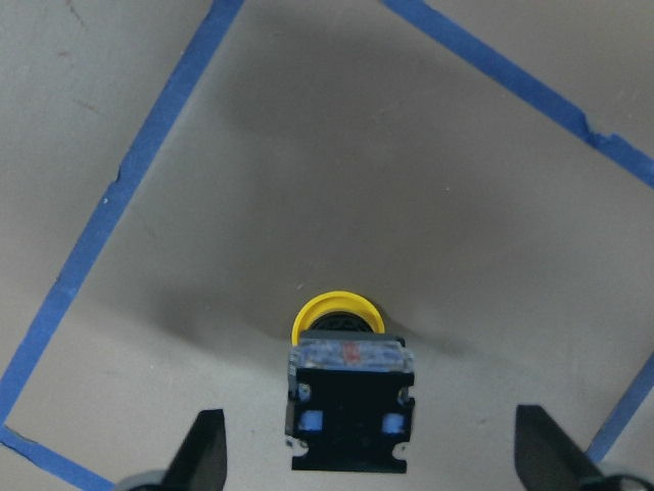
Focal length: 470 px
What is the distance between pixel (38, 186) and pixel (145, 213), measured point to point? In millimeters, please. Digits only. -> 43
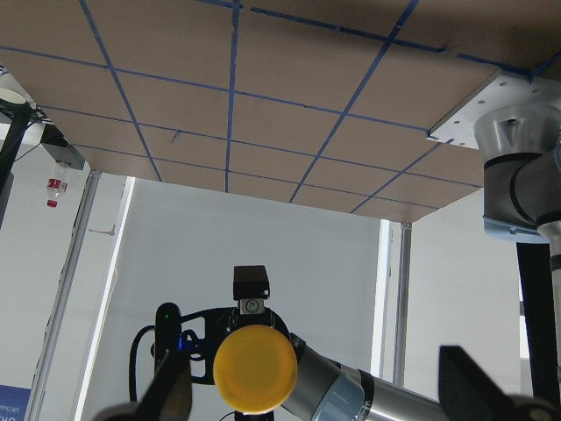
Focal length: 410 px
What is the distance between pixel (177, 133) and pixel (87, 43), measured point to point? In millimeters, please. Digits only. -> 349
